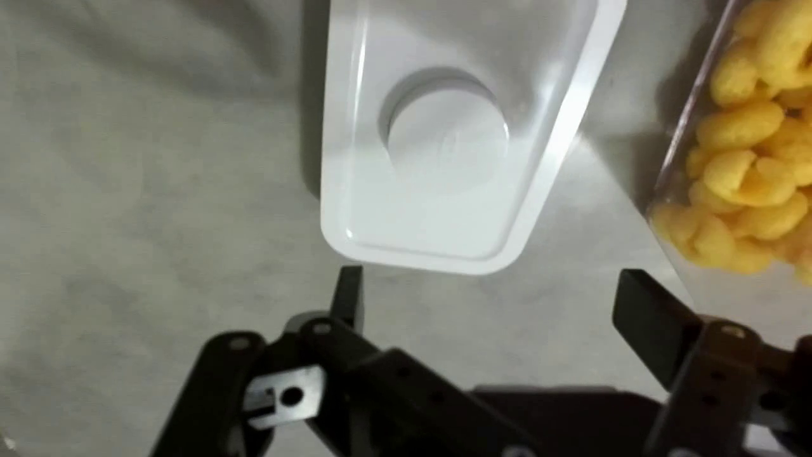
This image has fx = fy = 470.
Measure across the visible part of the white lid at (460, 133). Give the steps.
Actual size ≈ 12.3 cm
Edges: (323, 127), (572, 138)
Size in the image = √((572 - 323)² + (138 - 127)²) = 249 px
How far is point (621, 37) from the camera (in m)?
0.204
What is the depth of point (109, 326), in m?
0.350
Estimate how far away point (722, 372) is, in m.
0.092
